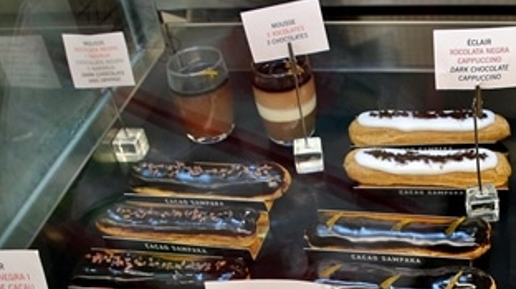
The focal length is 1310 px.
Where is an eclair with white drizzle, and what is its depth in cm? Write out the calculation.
Pixel: (425, 127)
Opposite edges: (348, 127), (508, 126)
Size in the image = √((508 − 348)² + (127 − 126)²) = 160 px
Actual size ≈ 12.4 cm
Depth = focal length × actual size ÷ size in the image = 1310 × 12.4 ÷ 160 = 101.5 cm
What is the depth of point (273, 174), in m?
0.99
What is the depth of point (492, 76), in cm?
93.5
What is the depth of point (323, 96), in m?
1.07
